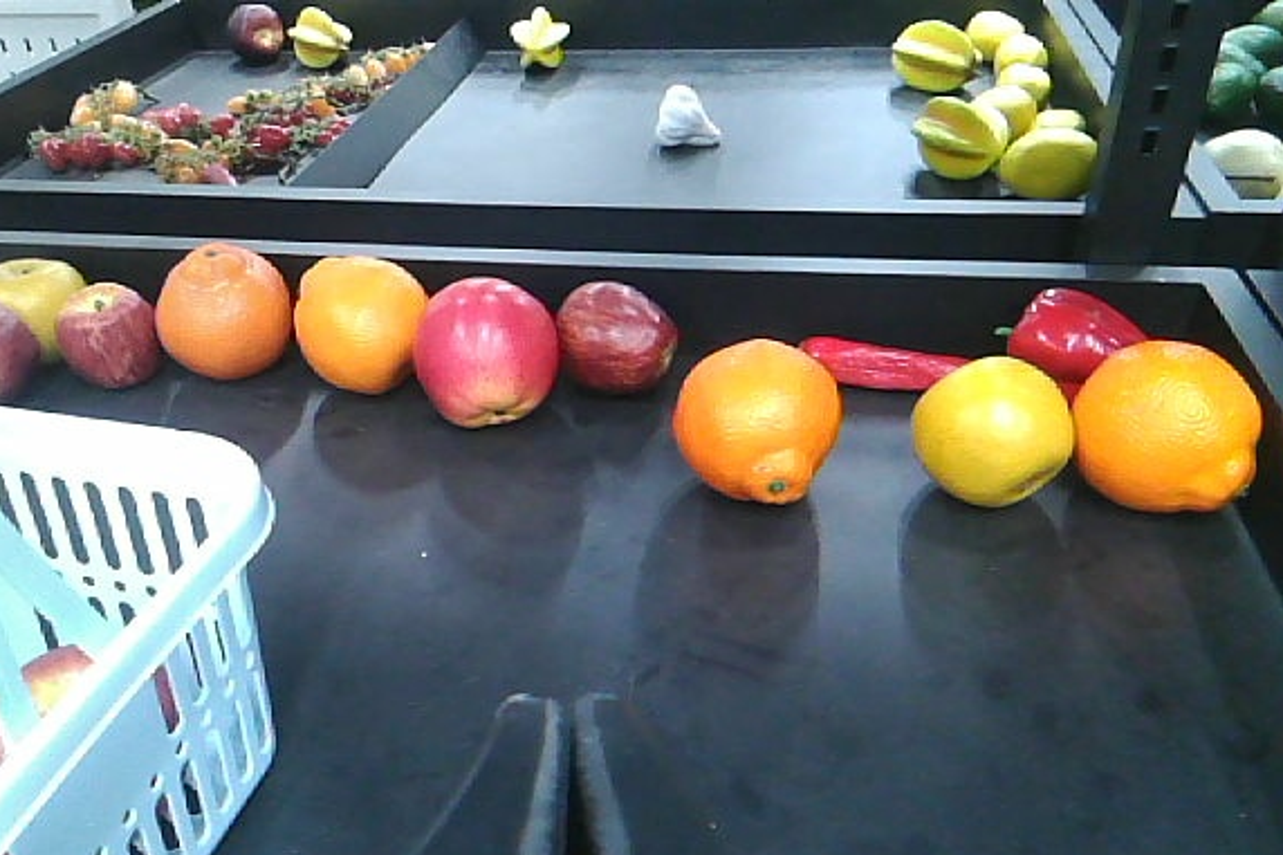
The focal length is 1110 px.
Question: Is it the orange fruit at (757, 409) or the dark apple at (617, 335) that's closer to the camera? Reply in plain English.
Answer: The orange fruit is closer.

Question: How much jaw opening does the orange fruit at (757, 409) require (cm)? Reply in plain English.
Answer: Approximately 8.7 centimeters.

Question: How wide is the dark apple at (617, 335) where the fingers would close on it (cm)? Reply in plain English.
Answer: Approximately 7.6 centimeters.

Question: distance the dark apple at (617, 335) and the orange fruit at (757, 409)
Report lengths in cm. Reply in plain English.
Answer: Roughly 14.3 centimeters in a straight line.

